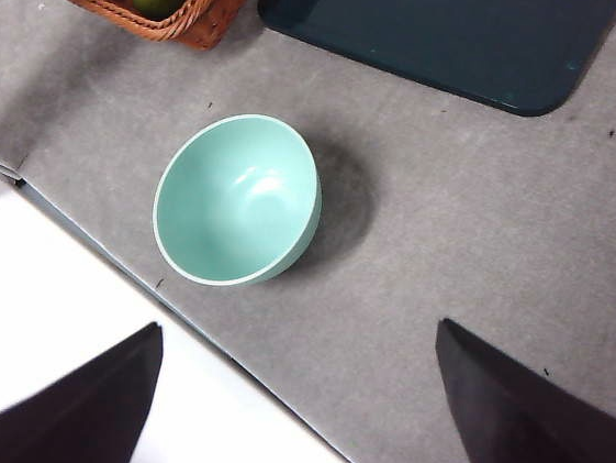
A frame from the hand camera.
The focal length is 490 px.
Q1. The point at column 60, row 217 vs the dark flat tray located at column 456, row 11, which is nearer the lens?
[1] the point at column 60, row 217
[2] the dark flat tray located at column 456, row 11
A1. 2

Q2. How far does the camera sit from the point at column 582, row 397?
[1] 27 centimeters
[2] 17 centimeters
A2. 1

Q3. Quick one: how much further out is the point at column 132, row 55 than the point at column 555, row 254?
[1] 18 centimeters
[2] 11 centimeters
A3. 1

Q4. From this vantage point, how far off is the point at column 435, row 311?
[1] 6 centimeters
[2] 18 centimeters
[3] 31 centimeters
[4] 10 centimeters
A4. 3

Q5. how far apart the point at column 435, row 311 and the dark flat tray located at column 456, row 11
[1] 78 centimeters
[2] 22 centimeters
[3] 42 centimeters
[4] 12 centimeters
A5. 2

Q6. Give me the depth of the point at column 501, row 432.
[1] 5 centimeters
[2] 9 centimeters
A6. 2

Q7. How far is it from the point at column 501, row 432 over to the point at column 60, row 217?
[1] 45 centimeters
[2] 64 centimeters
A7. 1

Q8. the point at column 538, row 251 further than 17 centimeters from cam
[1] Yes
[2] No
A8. 1

